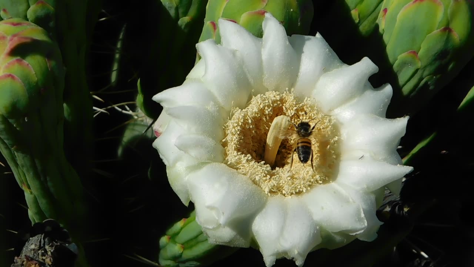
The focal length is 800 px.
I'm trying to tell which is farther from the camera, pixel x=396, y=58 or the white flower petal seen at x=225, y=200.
Pixel x=396, y=58
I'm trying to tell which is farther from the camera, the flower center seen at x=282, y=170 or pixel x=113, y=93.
Pixel x=113, y=93
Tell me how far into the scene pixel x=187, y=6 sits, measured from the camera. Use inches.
About 9.1 in
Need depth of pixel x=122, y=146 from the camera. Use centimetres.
About 24.7 cm
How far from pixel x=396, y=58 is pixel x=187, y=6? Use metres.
About 0.061 m
